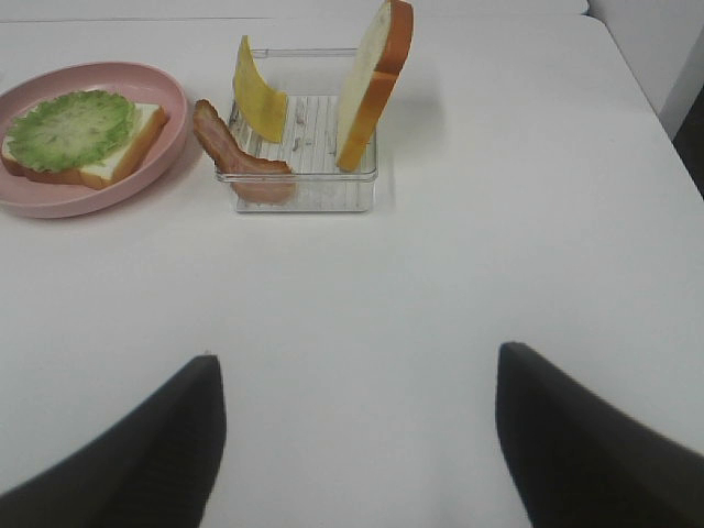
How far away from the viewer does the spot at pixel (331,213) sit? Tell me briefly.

The estimated depth of the spot at pixel (331,213) from the camera is 47.2cm.

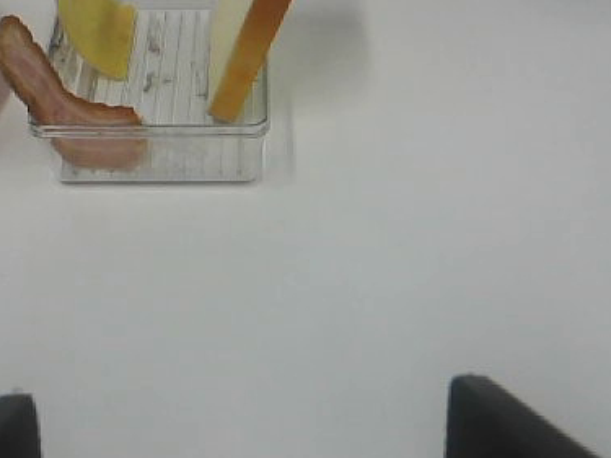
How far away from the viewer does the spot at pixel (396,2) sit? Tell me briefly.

The estimated depth of the spot at pixel (396,2) from the camera is 58.6cm.

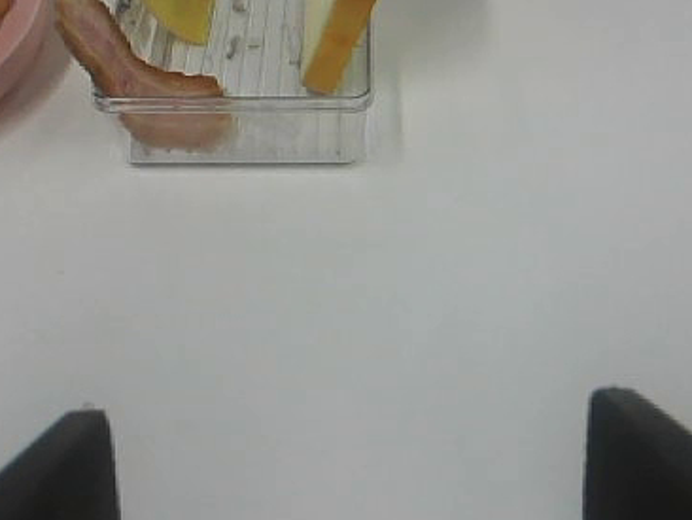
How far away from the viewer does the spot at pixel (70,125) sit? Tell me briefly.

The estimated depth of the spot at pixel (70,125) from the camera is 49.0cm.

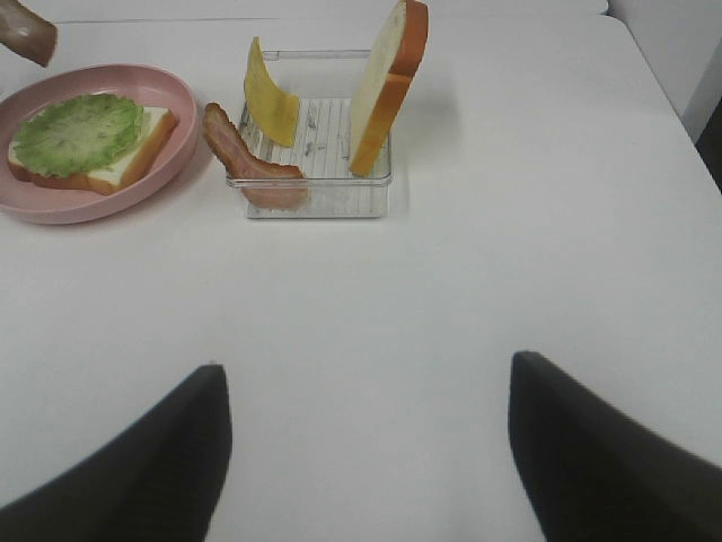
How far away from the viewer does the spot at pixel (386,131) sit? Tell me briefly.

The estimated depth of the spot at pixel (386,131) from the camera is 45.6cm.

